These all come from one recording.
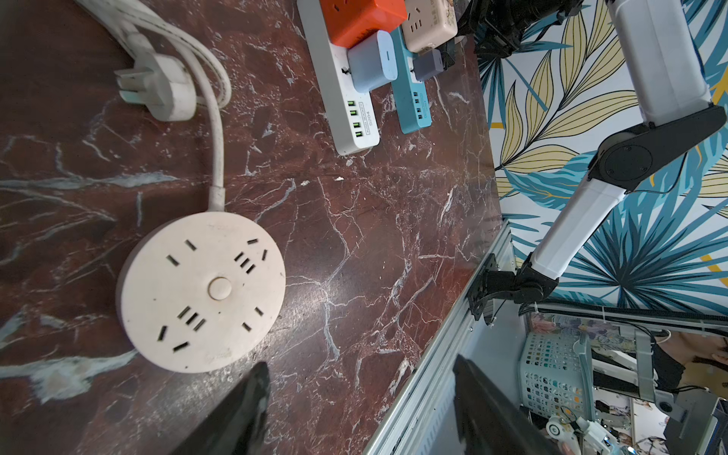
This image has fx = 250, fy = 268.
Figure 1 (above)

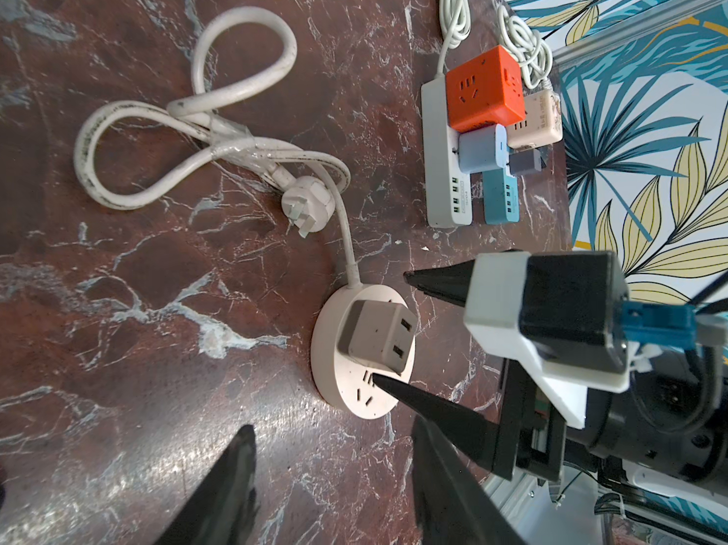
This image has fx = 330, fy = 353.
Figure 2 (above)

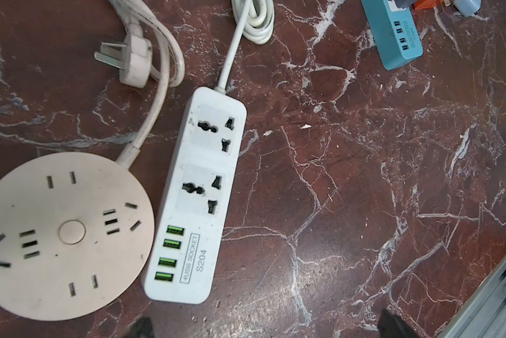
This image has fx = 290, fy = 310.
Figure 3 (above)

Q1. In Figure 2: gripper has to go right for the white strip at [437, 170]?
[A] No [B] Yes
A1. [B]

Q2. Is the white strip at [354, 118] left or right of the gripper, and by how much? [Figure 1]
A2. left 1.0 cm

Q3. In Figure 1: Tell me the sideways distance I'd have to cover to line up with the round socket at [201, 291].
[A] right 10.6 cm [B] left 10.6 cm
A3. [B]

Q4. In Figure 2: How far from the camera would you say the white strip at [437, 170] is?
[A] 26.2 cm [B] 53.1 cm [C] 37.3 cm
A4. [C]

